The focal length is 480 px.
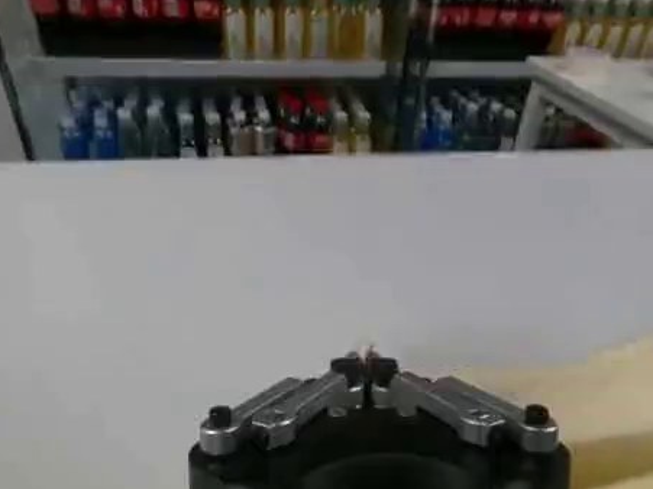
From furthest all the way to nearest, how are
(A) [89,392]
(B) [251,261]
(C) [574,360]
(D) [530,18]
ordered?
1. (D) [530,18]
2. (B) [251,261]
3. (C) [574,360]
4. (A) [89,392]

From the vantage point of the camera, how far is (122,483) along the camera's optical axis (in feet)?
0.842

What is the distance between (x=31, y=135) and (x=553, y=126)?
1507 millimetres

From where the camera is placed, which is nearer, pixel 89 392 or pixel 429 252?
pixel 89 392

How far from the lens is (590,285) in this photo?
433 mm

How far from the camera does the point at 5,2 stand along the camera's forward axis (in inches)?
41.38

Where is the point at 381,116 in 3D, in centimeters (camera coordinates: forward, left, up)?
(141.3, -16.3, 37.8)

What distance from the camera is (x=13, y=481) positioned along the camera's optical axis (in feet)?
0.833

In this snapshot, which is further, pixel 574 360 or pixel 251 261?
pixel 251 261

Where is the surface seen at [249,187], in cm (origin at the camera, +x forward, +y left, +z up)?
(54.3, 8.6, 6.4)

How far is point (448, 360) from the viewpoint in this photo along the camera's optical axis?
1.134ft

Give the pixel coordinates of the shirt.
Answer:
[652, 394]

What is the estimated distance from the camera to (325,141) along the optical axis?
1408 mm

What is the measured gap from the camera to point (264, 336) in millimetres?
353

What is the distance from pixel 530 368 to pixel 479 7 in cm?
127.1

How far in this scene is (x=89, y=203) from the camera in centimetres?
49.3

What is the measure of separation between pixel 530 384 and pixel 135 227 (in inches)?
14.53

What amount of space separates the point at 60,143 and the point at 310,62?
2.290 ft
